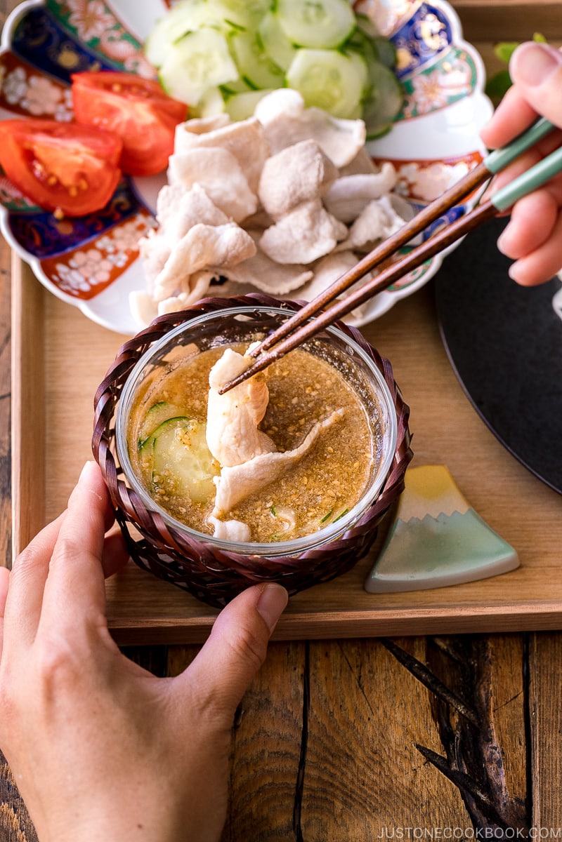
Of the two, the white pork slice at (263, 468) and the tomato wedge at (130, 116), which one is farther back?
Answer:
the tomato wedge
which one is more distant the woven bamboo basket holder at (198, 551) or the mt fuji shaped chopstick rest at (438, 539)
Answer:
the mt fuji shaped chopstick rest
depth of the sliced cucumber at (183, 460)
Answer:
0.403 m
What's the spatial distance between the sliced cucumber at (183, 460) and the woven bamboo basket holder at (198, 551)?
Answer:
0.043 m
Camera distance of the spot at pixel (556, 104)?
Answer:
0.351 m
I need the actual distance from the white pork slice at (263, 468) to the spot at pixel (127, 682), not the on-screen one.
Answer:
0.083 m
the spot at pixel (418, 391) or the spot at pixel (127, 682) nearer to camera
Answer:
the spot at pixel (127, 682)
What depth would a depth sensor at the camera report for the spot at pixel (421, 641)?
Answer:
0.468 m
